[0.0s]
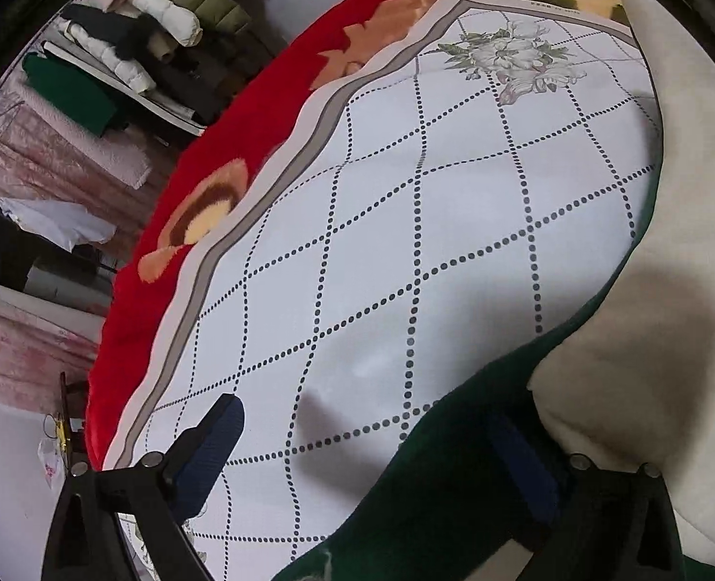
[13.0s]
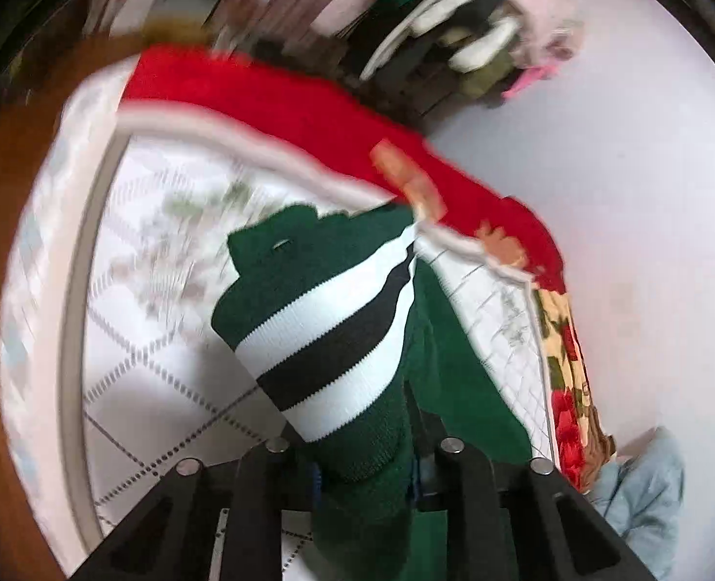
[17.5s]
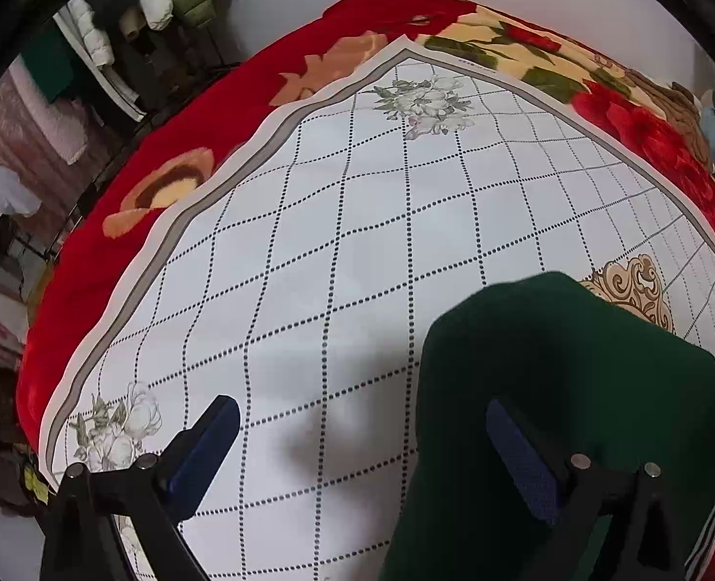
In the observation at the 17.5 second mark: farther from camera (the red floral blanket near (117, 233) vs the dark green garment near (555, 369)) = red floral blanket
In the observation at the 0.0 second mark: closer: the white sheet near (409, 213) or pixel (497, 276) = pixel (497, 276)
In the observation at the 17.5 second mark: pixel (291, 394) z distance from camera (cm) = 18
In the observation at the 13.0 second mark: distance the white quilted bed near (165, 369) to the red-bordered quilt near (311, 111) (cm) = 32
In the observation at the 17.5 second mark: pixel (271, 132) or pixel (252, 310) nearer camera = pixel (252, 310)
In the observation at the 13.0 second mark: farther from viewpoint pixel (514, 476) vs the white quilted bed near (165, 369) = white quilted bed near (165, 369)
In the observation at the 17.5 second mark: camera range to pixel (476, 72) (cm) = 32
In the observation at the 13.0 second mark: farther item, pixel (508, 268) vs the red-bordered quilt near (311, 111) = pixel (508, 268)
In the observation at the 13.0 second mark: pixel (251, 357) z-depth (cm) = 6
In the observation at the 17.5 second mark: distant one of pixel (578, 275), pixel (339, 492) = pixel (578, 275)
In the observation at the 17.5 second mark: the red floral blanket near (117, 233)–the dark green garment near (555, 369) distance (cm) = 38
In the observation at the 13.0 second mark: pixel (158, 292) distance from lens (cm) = 15
